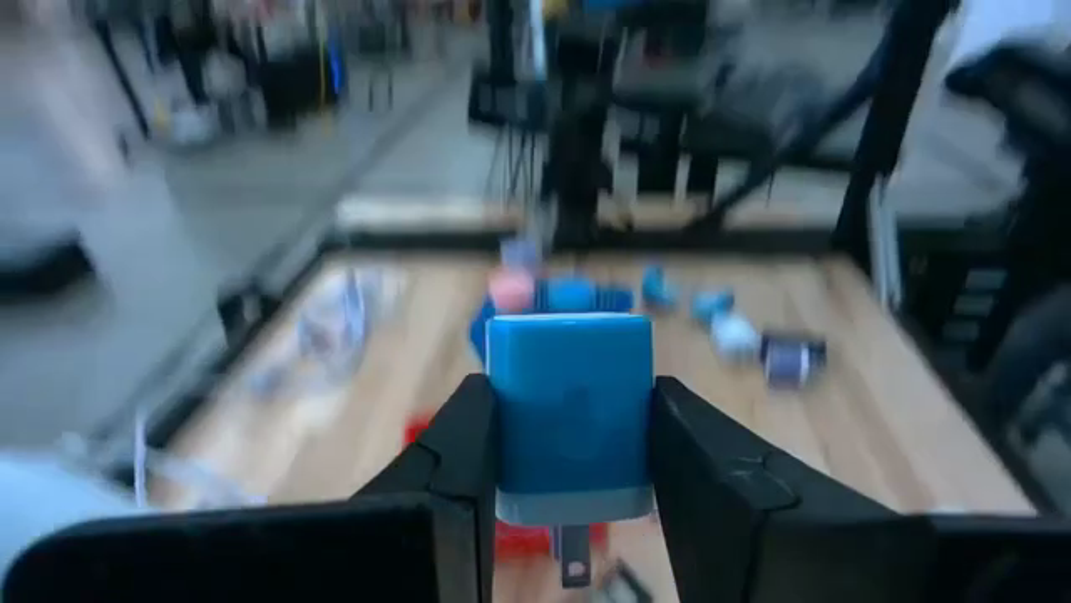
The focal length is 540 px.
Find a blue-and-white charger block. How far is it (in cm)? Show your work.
Position in the image: (571, 360)
Endpoints: (568, 313), (576, 522)
Apparent size = sqrt((576 - 568)**2 + (522 - 313)**2) = 209 px
Real size ~ 3.7 cm
Depth = focal length * real size / apparent size = 540 * 3.7 / 209 = 9.6 cm
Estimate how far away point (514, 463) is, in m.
0.07
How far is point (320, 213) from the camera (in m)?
2.84
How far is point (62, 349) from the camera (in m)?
2.02
